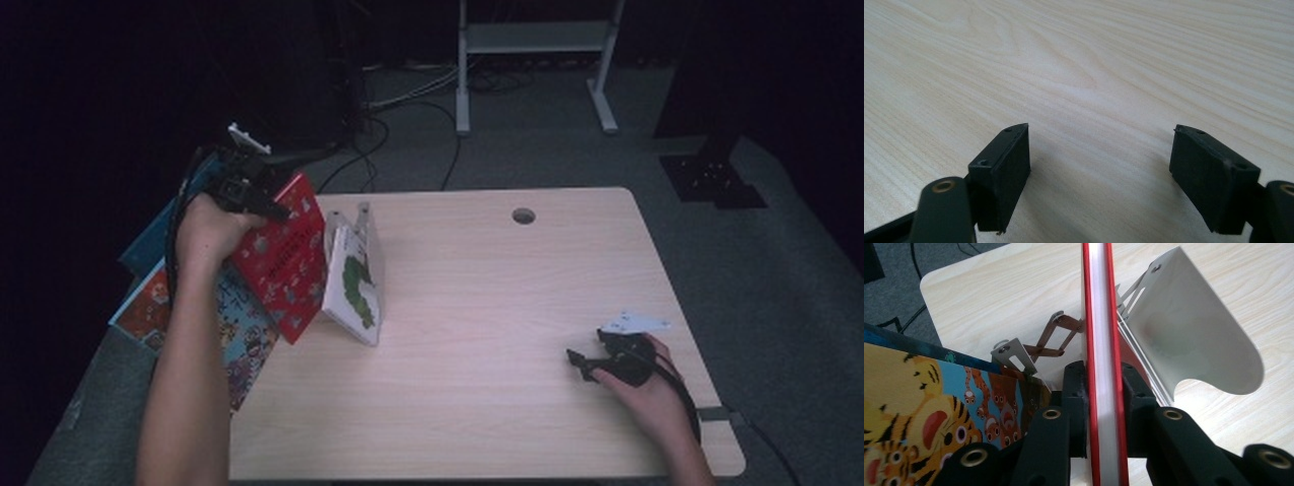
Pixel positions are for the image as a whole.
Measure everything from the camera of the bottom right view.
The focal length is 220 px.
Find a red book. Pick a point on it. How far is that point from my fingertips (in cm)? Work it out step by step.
Where the fingertips would meet: pixel (1099, 376), depth ≈ 11.2 cm
Red book: pixel (1103, 344), depth ≈ 8.5 cm
Ahead = object depth − fingertip depth = 8.5 − 11.2 = -2.7 cm
Right of the fingertips ≈ -0.1 cm
Down from the fingertips ≈ -1.4 cm
Distance = √(ahead² + right² + down²) = √((-2.7)² + (-0.1)² + (-1.4)²) = 3.0 cm
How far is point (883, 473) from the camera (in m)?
0.071
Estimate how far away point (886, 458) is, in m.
0.073
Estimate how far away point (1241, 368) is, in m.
0.183
